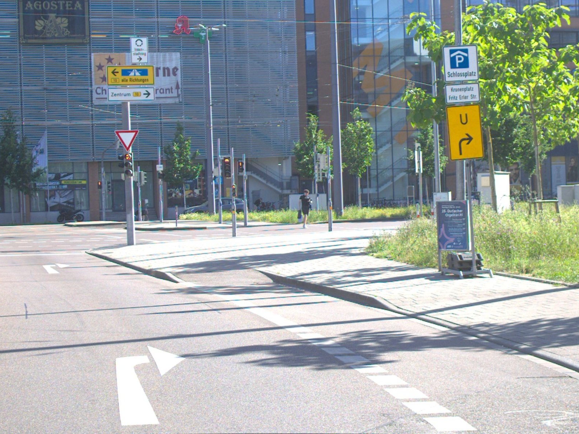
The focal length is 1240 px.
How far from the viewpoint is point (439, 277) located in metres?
21.4

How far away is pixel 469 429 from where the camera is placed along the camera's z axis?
8168 millimetres

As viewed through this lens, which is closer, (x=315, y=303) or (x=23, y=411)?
(x=23, y=411)

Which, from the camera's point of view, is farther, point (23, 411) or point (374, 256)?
point (374, 256)

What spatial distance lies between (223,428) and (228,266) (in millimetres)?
19090

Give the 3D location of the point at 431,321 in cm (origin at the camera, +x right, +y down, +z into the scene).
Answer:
(178, 130, 1560)

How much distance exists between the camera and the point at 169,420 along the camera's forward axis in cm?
853

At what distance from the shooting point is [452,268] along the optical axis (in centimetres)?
2254

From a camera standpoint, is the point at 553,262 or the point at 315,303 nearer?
the point at 315,303

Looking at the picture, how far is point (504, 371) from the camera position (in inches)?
425

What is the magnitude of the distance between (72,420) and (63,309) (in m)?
9.21

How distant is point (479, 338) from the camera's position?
1354 centimetres

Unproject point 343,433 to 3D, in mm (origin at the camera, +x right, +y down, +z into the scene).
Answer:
(349, 1394, 8065)

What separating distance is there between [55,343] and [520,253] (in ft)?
39.5

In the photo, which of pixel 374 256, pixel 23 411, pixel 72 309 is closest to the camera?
pixel 23 411

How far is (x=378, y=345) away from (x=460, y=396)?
3435mm

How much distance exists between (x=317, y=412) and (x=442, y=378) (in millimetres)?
2050

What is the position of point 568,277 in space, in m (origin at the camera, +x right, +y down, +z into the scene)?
(4.30, 0.94, 19.19)

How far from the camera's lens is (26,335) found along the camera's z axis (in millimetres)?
14377

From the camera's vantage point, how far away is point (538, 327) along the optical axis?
45.9ft

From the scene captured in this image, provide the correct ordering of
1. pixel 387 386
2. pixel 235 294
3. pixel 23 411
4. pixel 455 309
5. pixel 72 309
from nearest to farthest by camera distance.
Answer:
pixel 23 411 → pixel 387 386 → pixel 455 309 → pixel 72 309 → pixel 235 294

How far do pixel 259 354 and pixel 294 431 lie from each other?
161 inches

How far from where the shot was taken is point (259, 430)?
8261 mm
